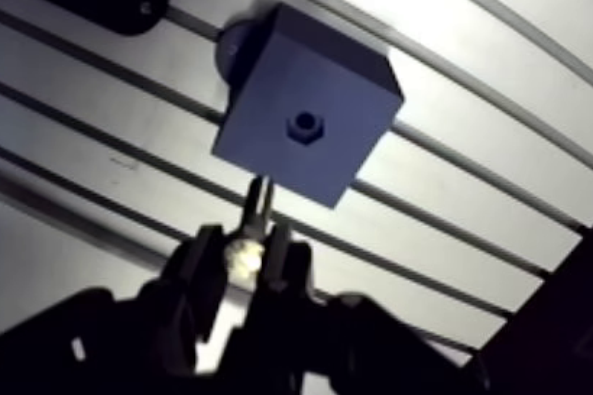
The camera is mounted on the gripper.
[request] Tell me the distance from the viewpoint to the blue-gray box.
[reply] Around 271 millimeters.
